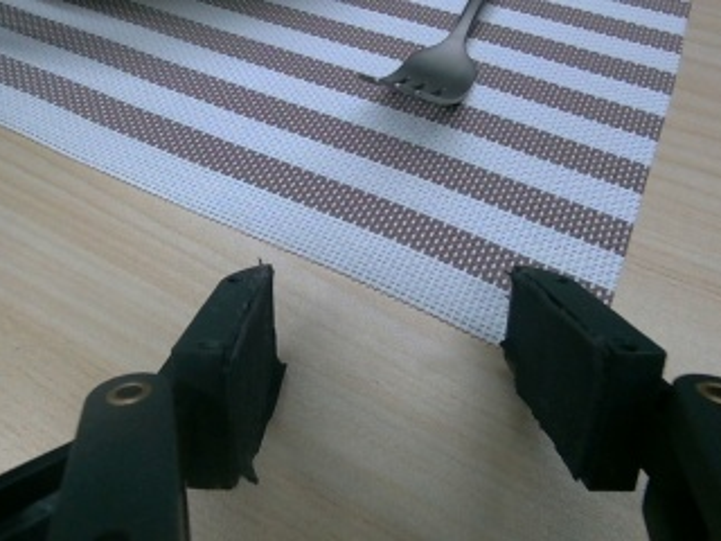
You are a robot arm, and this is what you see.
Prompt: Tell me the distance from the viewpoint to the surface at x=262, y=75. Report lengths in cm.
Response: About 15.9 cm

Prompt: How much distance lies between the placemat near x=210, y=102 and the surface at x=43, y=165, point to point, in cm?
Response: About 5.2 cm

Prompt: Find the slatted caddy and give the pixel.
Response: This photo doesn't show any slatted caddy.

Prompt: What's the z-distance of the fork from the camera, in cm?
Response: About 15.6 cm

